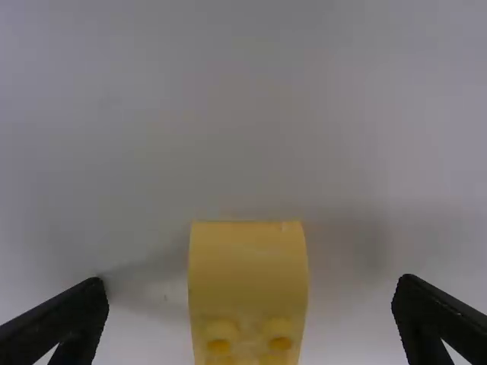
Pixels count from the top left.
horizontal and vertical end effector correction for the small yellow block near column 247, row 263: Left 0.1 centimeters, up 1.9 centimeters.
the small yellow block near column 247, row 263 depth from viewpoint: 7.9 centimeters.
